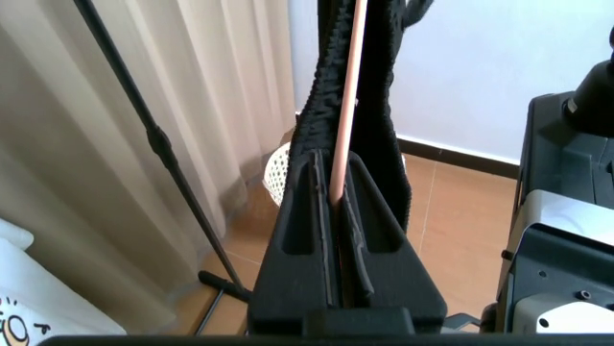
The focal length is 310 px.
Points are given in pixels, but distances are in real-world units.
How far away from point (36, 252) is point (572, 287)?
867 mm

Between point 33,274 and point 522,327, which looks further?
point 33,274

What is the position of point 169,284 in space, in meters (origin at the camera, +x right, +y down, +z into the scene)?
(-0.494, 0.413, 1.143)

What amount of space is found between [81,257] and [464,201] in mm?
1439

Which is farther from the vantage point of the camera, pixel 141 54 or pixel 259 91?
pixel 259 91

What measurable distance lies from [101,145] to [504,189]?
1.585 m

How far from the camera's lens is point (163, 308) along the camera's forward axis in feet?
3.560

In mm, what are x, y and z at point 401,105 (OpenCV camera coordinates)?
(449, -305, 1437)

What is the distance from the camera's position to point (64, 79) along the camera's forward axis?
628 mm

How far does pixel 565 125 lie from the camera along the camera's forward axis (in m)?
0.412

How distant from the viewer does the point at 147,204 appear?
0.923 meters

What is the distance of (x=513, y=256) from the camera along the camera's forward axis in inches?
13.53

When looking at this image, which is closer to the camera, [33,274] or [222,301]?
[33,274]

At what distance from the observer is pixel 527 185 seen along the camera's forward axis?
376 mm

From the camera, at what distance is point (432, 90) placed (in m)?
1.325

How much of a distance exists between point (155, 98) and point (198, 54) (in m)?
0.182

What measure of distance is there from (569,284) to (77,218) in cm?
90.3

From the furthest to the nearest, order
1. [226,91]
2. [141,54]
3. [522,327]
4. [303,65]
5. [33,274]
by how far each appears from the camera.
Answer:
[303,65]
[226,91]
[141,54]
[33,274]
[522,327]

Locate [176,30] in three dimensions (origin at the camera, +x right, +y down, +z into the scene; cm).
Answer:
(-33.4, -36.9, 81.6)

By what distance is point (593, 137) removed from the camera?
1.286 ft

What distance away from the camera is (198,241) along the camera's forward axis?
121.5 cm

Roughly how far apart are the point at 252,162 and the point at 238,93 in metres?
0.364

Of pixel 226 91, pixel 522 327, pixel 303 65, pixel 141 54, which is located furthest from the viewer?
pixel 303 65
